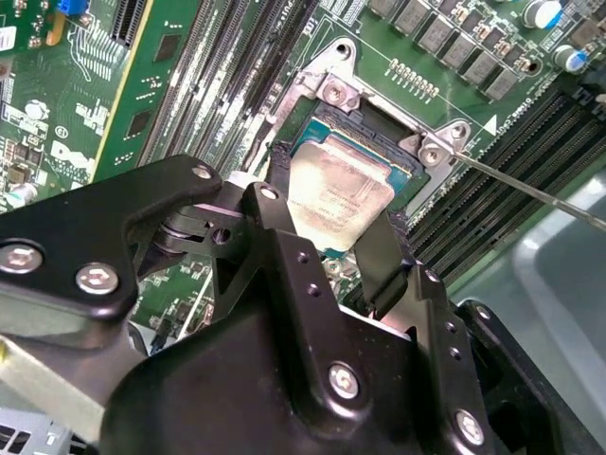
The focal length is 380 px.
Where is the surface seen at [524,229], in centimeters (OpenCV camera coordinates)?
(10.4, 0.2, 17.3)

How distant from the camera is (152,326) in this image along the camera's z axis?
0.225 m

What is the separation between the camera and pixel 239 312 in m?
0.075

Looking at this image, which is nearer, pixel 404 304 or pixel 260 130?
pixel 404 304

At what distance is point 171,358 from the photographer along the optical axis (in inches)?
2.33

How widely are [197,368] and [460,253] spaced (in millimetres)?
155

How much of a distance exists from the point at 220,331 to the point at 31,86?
14.1 cm

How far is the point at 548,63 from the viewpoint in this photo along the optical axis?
13.3 cm

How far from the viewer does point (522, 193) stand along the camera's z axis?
16.1 cm

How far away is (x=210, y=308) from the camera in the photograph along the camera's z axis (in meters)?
0.214

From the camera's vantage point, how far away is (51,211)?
0.226 ft

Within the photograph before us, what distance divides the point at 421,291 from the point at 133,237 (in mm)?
79

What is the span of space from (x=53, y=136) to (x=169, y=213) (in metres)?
0.104

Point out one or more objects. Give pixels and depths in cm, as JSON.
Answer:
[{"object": "cpu", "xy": [336, 194], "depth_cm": 14.6}, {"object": "thin locking lever", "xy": [530, 191], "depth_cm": 11.2}]

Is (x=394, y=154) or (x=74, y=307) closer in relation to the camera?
(x=74, y=307)

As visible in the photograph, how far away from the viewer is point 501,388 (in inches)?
3.72

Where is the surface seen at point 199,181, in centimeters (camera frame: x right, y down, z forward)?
(-2.7, -1.2, 10.1)

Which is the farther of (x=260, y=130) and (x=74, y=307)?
(x=260, y=130)
